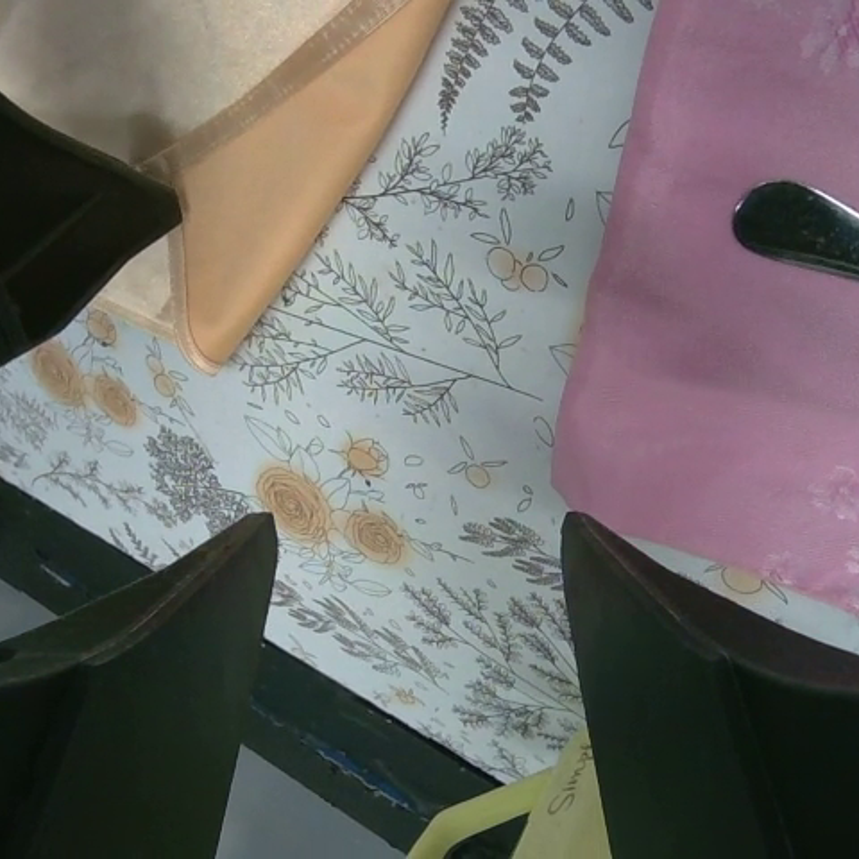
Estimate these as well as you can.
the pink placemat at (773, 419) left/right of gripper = right
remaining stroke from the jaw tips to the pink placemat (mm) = 37
